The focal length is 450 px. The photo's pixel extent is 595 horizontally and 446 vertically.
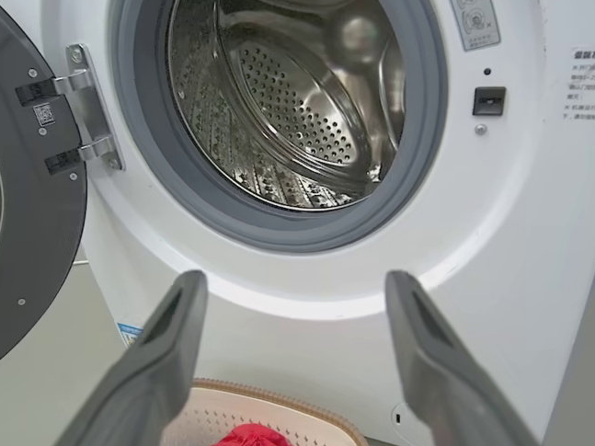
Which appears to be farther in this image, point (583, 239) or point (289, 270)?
point (289, 270)

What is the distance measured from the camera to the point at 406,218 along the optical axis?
1.458 ft

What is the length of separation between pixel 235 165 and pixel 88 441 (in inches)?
25.38

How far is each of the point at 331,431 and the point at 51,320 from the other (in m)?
0.753

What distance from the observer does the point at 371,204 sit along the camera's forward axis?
451 millimetres

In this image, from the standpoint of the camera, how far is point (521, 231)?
15.25 inches

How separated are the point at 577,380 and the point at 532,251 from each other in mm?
451

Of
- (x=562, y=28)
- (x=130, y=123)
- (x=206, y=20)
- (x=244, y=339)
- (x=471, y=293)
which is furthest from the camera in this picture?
(x=206, y=20)

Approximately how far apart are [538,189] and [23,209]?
49.3cm

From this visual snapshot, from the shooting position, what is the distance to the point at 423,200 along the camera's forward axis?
0.429m

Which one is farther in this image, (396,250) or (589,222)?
(396,250)

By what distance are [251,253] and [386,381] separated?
22.6cm

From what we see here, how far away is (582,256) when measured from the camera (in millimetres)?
379

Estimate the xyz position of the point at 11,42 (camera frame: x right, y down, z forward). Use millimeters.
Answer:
(-275, -173, 436)

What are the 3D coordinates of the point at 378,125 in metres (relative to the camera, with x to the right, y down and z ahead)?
(0.140, -0.171, 0.814)

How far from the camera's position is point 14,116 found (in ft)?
1.475

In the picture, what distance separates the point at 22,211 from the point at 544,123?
0.493m

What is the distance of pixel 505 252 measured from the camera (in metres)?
0.402

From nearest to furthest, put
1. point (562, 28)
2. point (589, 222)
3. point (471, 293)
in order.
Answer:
point (562, 28) < point (589, 222) < point (471, 293)

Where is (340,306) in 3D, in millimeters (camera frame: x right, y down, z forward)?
(49, 96, 517)

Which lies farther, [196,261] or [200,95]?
[200,95]

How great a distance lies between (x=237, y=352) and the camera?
0.621 metres

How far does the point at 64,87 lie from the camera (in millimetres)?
484
